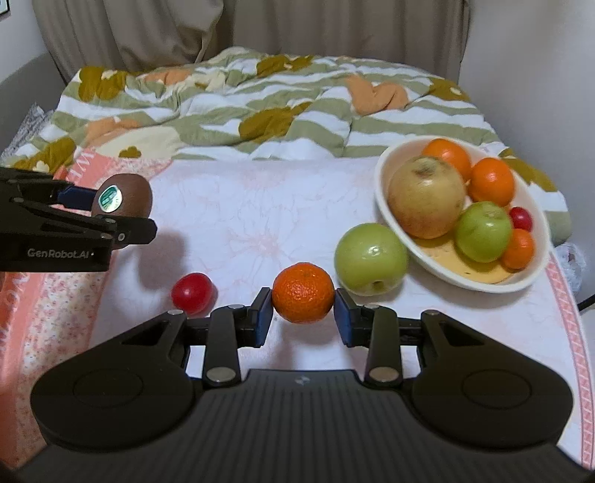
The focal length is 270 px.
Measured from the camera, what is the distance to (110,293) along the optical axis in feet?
0.689

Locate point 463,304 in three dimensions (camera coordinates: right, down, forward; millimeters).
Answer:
(137, 64, 199)

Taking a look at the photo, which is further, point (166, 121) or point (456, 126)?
point (166, 121)

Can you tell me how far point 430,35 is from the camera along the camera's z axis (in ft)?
3.306

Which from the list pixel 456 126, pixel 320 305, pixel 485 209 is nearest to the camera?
pixel 320 305

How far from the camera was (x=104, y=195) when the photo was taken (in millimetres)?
162

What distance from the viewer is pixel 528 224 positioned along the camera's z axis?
21.5 centimetres

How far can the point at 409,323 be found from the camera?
92 millimetres

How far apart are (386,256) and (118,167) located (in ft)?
1.276

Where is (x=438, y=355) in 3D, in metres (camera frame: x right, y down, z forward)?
(0.037, 0.034, 0.062)

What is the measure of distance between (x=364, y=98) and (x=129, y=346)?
81.7cm

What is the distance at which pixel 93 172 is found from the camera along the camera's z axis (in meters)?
0.331

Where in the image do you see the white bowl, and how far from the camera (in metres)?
[384, 208], 0.220 metres

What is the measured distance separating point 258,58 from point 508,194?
1.077 metres

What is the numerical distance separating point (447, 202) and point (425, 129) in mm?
600

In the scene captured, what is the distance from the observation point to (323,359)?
18.0cm

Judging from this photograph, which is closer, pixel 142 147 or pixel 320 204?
pixel 320 204

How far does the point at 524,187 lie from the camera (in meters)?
0.241
